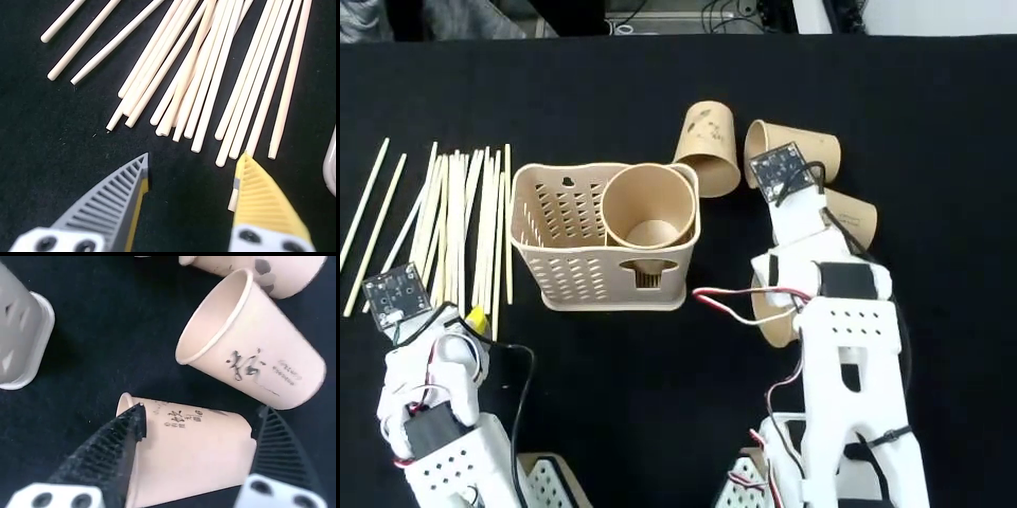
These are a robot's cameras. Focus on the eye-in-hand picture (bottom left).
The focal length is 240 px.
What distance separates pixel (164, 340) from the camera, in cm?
~19.2 cm

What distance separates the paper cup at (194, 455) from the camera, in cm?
~14.0 cm

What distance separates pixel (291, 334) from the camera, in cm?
~14.4 cm

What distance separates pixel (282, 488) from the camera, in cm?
~7.4 cm

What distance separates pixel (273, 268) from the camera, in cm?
~15.6 cm

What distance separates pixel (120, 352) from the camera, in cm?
~18.7 cm

